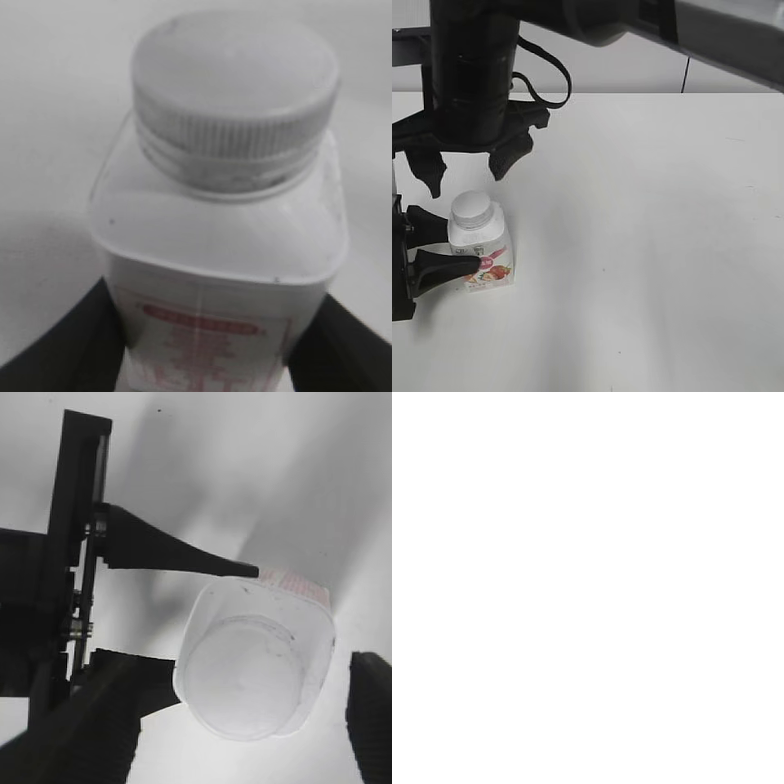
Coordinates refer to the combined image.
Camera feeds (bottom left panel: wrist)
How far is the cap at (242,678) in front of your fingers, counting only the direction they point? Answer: About 2.3 centimeters, forward only.
